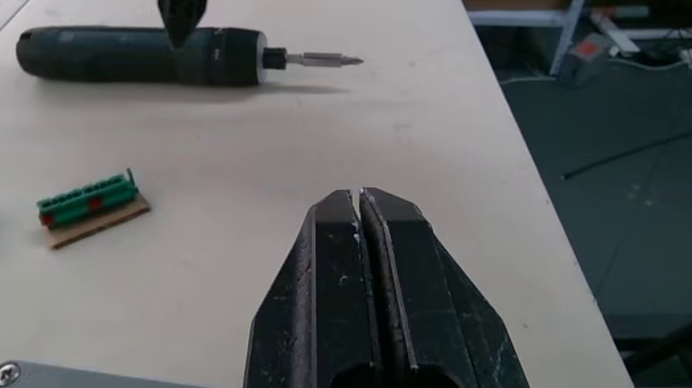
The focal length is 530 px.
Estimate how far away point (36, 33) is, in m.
0.356
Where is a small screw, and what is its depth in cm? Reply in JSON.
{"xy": [8, 372], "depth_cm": 15.4}
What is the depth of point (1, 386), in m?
0.151
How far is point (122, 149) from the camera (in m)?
0.314
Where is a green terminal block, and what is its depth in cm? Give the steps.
Location: (75, 205)
Endpoints: (40, 218), (133, 185)
Size in pixels = √((133 − 40)² + (218 − 185)²) = 99 px
Physical size ≈ 4.7 cm
Depth = focal length × physical size ÷ size in pixels = 530 × 4.7 ÷ 99 = 25.2 cm
